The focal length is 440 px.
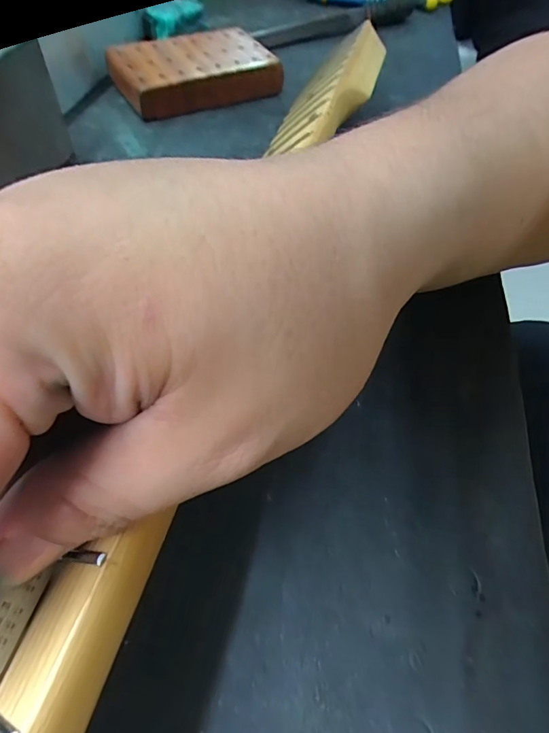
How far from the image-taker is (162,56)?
1.116 ft

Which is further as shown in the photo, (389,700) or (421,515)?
(421,515)

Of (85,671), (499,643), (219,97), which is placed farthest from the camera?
(219,97)

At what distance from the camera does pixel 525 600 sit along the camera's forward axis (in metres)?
0.165

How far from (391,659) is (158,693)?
0.079 metres

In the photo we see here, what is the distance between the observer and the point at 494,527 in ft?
0.586

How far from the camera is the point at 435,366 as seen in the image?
0.221 meters

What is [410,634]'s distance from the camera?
0.157 m

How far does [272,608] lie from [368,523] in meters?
0.050

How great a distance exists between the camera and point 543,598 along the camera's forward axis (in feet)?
0.545

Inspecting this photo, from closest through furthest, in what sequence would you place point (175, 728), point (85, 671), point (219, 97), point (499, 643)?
point (85, 671), point (175, 728), point (499, 643), point (219, 97)

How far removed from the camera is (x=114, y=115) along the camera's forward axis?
0.333 metres

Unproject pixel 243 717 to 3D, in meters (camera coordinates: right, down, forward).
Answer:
(-0.010, 0.112, 0.140)

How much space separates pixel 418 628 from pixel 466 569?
30 mm

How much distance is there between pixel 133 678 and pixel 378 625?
0.085 m

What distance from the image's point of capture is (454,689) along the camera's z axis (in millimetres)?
149

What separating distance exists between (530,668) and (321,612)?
0.074 meters

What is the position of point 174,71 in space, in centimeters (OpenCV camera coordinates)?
(-7.5, -22.0, 32.6)

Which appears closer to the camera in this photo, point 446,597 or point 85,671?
point 85,671

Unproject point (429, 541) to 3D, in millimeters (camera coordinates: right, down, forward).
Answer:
(62, 70, 175)

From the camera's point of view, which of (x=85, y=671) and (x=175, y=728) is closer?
(x=85, y=671)

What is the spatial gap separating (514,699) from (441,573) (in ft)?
0.137

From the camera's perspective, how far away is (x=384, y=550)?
0.172 metres
